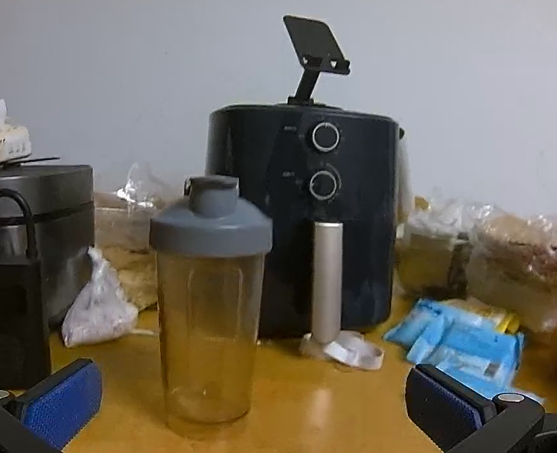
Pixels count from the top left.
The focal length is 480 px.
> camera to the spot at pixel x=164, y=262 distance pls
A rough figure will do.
Around 35 centimeters.
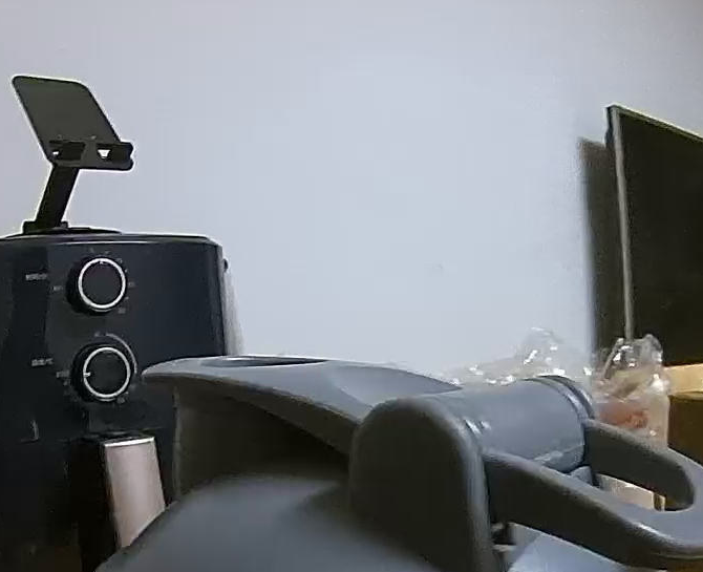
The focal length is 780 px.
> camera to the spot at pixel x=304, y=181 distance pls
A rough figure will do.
Around 116 centimeters.
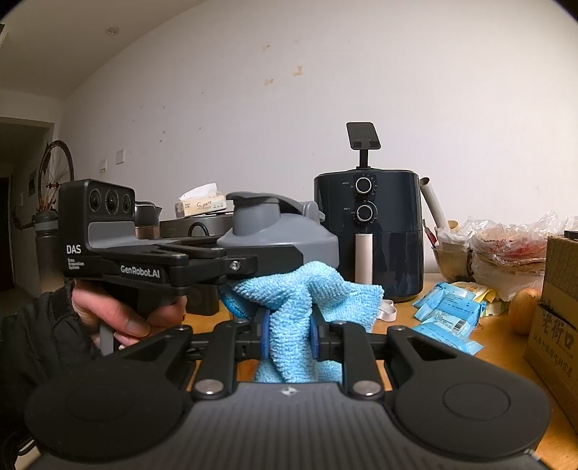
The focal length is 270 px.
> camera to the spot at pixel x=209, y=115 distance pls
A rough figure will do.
Around 119 centimeters.
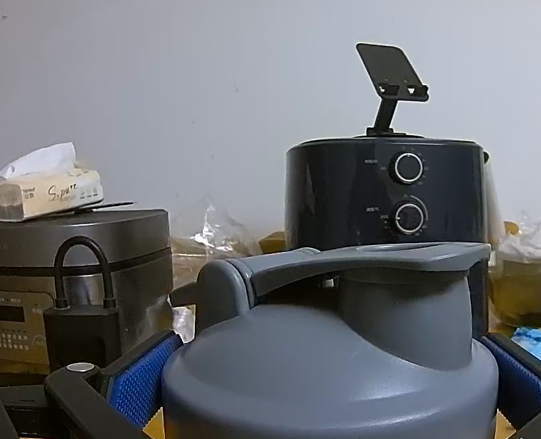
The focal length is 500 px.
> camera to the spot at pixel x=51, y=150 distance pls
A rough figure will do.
Around 61 centimeters.
